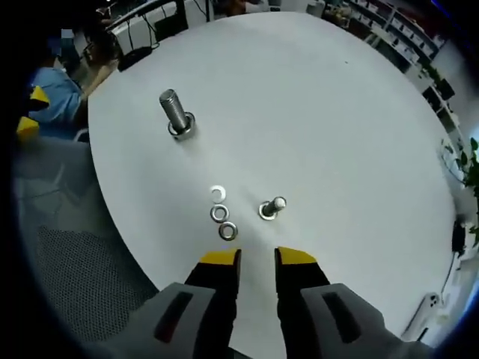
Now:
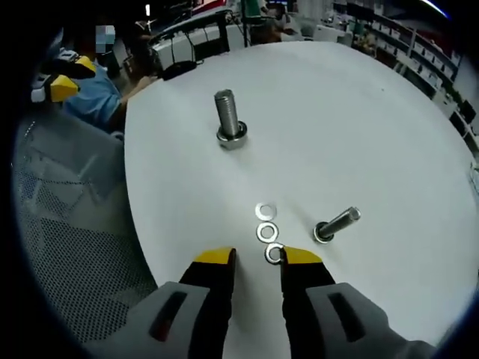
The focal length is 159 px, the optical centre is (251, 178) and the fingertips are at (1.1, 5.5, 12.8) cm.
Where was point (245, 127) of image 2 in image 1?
[192, 118]
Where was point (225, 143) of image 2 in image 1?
[177, 135]
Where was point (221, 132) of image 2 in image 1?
[172, 127]
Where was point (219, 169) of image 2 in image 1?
[174, 161]
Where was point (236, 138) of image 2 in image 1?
[186, 130]
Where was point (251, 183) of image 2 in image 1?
[202, 171]
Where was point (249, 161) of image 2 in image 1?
[200, 150]
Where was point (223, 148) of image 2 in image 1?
[175, 140]
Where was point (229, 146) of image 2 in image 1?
[180, 137]
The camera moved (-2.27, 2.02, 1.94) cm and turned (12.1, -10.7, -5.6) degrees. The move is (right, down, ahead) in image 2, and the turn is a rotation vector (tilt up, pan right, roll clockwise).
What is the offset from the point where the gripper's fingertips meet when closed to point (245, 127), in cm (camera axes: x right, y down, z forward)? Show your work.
Same point in image 1: (192, 118)
Lens distortion: too large to triangulate
Estimated depth ≈ 17.5 cm
Right of the camera ≈ -0.7 cm
Down from the camera ≈ -5.8 cm
Offset = (right, down, depth) − fingertips = (-0.7, -5.8, 17.5) − (1.1, 5.5, 12.8) = (-1.8, -11.3, 4.7) cm
Between the fingers? no
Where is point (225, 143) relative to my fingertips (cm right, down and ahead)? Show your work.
Same point in image 1: (177, 135)
Lens distortion: too large to triangulate
Estimated depth ≈ 17.3 cm
Right of the camera = (x − centre x) × depth ÷ focal length = (225 − 251) × 17.3 ÷ 159 = -2.8 cm
Down from the camera = (y − centre y) × depth ÷ focal length = (143 − 178) × 17.3 ÷ 159 = -3.8 cm
Offset = (right, down, depth) − fingertips = (-2.8, -3.8, 17.3) − (1.1, 5.5, 12.8) = (-3.9, -9.3, 4.5) cm
Between the fingers? no
